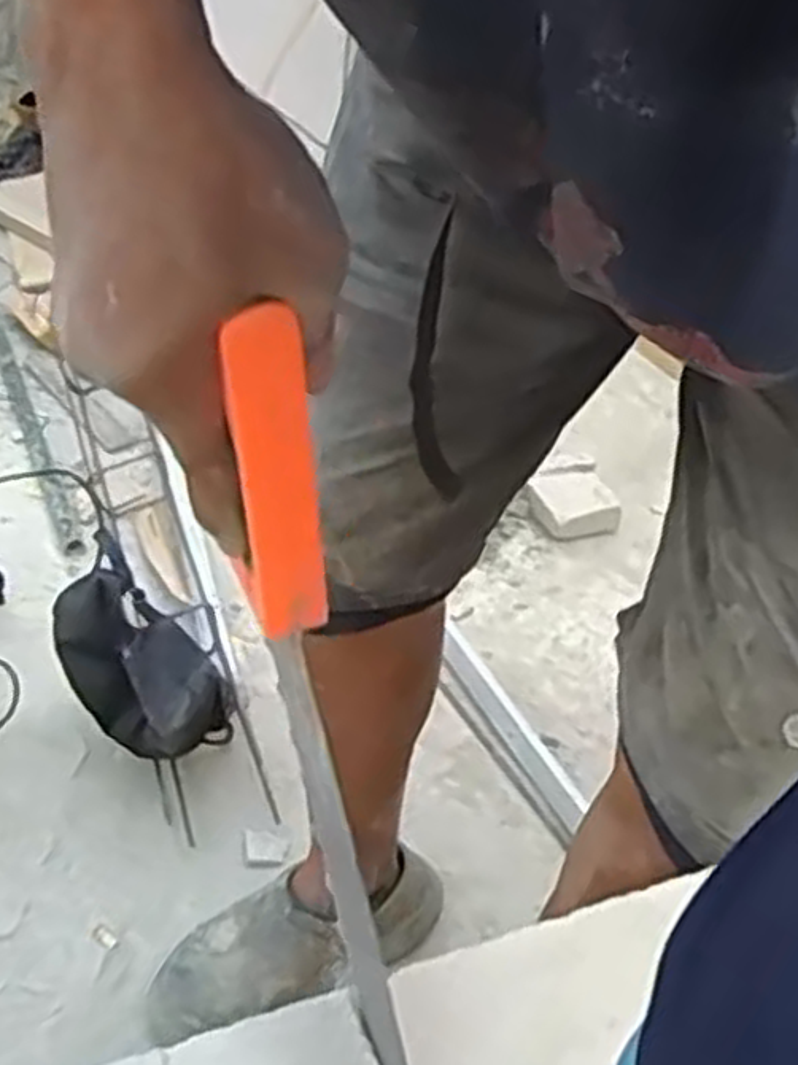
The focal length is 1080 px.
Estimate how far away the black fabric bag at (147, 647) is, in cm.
106.9
